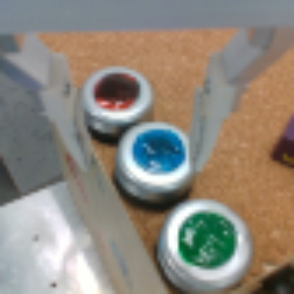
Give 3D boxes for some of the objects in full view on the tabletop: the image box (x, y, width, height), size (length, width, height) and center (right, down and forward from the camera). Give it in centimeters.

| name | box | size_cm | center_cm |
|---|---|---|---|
| silver jar with blue lid | [116, 122, 76, 81] | [6.1, 6.0, 4.3] | [0.6, 1.7, 30.7] |
| silver jar with blue lid | [80, 66, 74, 70] | [6.3, 6.2, 4.1] | [-2.8, -3.8, 34.3] |

